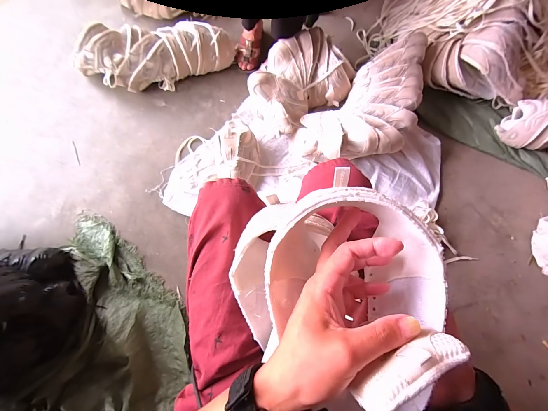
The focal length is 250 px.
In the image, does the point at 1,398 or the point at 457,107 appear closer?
the point at 1,398

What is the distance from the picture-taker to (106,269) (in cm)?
79.3

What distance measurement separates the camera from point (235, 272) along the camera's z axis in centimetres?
32.6

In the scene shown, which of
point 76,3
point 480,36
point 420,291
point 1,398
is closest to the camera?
point 420,291

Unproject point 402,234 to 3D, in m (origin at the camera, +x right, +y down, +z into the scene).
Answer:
(0.127, 0.029, 0.251)

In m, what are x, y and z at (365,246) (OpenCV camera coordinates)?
(0.078, 0.036, 0.218)

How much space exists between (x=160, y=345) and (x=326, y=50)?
103.4 centimetres

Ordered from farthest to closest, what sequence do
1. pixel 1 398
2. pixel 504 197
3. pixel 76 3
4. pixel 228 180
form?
1. pixel 76 3
2. pixel 504 197
3. pixel 1 398
4. pixel 228 180

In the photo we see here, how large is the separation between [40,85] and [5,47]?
0.877 ft

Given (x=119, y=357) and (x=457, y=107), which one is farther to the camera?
(x=457, y=107)

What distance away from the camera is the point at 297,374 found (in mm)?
179

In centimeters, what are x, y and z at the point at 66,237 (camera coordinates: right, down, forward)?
(-67.9, 10.6, 83.1)

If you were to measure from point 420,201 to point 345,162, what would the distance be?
55.9 centimetres

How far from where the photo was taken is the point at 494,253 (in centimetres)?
79.8

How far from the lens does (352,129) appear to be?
712 millimetres

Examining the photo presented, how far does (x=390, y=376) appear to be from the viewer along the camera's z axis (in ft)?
0.560

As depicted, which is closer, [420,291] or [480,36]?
[420,291]

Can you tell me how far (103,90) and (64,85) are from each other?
0.520 feet

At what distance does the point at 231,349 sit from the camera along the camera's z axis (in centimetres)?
33.0

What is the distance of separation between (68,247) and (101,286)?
16.3 centimetres

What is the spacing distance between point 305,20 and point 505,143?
0.769 meters

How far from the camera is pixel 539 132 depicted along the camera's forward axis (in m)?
0.758

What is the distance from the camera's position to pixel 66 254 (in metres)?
0.773
